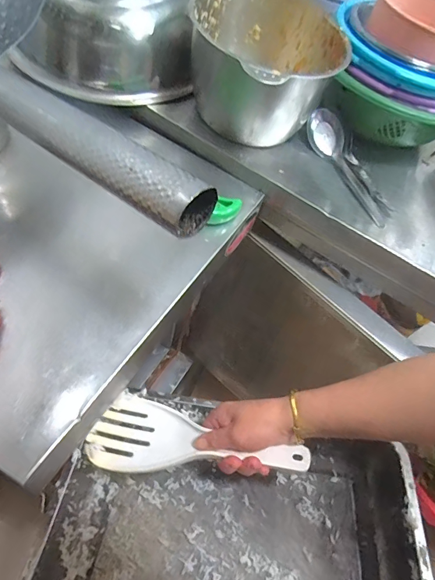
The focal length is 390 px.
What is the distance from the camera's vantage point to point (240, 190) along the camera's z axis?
1.571 feet

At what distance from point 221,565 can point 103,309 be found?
0.307 m

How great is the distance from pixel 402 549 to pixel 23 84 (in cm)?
56.8

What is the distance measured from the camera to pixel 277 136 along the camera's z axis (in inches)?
24.69

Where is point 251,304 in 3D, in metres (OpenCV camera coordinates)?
(0.059, 0.027, 0.687)

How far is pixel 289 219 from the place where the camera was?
19.03 inches

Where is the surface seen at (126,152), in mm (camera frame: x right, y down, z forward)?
(-55, -83, 240)

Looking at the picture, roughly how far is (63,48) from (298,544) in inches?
24.87

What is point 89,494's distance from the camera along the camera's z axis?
44.0 cm

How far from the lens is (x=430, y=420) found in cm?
33.3

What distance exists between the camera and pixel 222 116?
46.1 cm

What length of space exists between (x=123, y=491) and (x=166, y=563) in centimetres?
9.2

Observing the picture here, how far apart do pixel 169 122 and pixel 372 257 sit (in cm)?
29.0

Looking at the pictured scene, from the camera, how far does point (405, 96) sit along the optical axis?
1.531 ft

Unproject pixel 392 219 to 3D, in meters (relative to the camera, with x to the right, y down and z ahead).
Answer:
(0.205, -0.082, 0.467)

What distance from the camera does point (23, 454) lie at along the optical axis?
26.5 cm

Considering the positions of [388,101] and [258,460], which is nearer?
[258,460]

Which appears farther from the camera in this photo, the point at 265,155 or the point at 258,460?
the point at 265,155

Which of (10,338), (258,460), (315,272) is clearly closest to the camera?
(10,338)

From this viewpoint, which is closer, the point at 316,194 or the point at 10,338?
the point at 10,338

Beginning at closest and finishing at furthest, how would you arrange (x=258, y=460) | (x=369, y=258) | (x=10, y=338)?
1. (x=10, y=338)
2. (x=258, y=460)
3. (x=369, y=258)

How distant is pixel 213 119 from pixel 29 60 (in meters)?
0.230

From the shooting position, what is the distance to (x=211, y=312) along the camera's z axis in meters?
0.715
